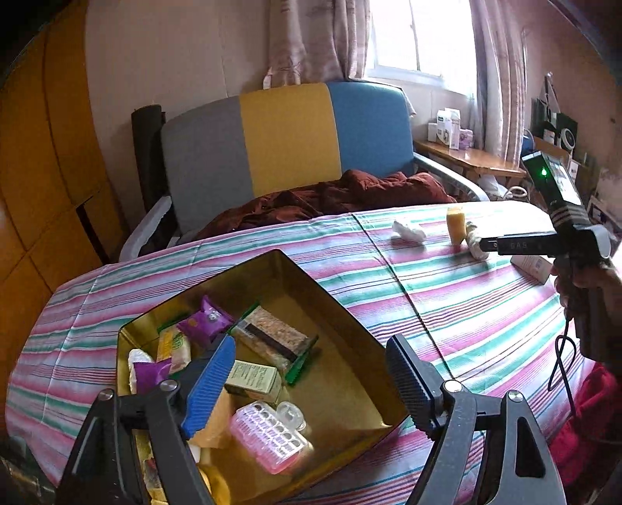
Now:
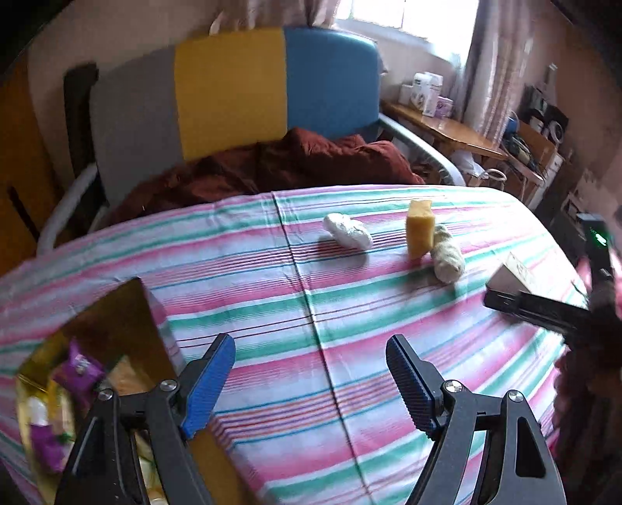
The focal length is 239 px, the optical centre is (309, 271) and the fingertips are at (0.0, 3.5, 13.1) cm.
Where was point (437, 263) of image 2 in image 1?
[471, 244]
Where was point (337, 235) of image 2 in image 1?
[403, 233]
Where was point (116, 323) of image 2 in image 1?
[247, 288]
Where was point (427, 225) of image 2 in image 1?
[460, 219]
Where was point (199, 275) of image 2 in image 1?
[313, 258]
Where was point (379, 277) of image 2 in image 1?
[434, 257]
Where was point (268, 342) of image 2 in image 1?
[371, 291]
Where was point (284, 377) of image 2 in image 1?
[386, 309]
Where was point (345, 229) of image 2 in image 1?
[408, 228]
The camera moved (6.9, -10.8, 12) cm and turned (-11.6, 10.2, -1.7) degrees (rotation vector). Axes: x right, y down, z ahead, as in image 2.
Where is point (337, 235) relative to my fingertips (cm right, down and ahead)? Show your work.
Same point in image 1: (403, 233)
Lens distortion: too large to triangulate
Estimated depth: about 29.3 cm
Right of the camera = (x - centre x) * depth / focal length = (337 - 309) * 29.3 / 239 = 3.4 cm
Down from the camera = (y - centre y) * depth / focal length = (235 - 271) * 29.3 / 239 = -4.4 cm
Offset = (right, down, depth) - fingertips = (3.4, -4.4, 29.3) - (0.0, 3.5, 13.1) = (3.4, -7.9, 16.2) cm
Between the fingers? no
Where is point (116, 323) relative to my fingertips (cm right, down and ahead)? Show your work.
Same point in image 1: (247, 288)
Lens distortion: too large to triangulate
Estimated depth: about 20.4 cm
Right of the camera: about -22.3 cm
Down from the camera: about 6.0 cm
Offset = (right, down, depth) - fingertips = (-22.3, 6.0, 20.4) - (0.0, 3.5, 13.1) = (-22.3, 2.5, 7.3) cm
Between the fingers? no
